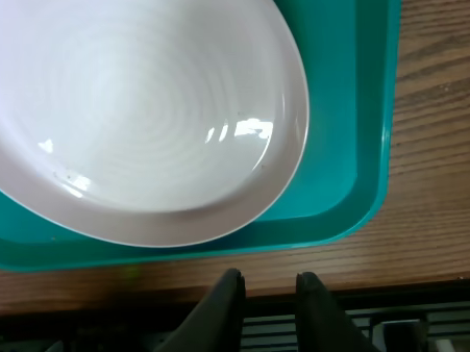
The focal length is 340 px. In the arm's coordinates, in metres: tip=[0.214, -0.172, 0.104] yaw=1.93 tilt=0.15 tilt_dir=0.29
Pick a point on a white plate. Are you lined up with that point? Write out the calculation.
White plate: pixel (122, 103)
Where the gripper would land: (272, 113)
Gap right in the picture ≈ -0.080 m
Gap up in the picture ≈ 0.006 m
Picture right, in the arm's axes = (cos(yaw), sin(yaw)) = (cos(1.93), sin(1.93)) = (-0.352, 0.936)
Picture up, in the arm's axes = (-sin(yaw), cos(yaw)) = (-0.936, -0.352)
Move = gap right · picture right + gap up · picture up = -0.080 · (-0.352, 0.936) + 0.006 · (-0.936, -0.352) = (0.023, -0.077) m
Goal = tip + move = (0.214, -0.172) + (0.023, -0.077) = (0.237, -0.249) m
Length of the move = √(0.023² + (-0.077)²) = 0.080 m
Lined up (within 0.02 m)? 0.080 ≥ 0.02, so no
